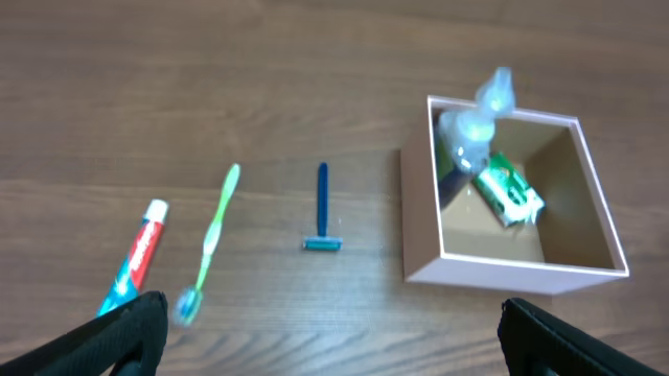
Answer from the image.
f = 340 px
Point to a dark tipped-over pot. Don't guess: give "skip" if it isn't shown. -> skip
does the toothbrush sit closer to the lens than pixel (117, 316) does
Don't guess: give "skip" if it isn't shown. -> no
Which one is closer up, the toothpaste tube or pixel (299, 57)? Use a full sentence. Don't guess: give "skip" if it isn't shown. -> Comparing how far the toothpaste tube and pixel (299, 57) are from the camera, the nearer is the toothpaste tube.
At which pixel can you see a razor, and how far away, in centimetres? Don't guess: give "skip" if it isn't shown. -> (321, 207), 41 cm
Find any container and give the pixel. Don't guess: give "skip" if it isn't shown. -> (502, 274)
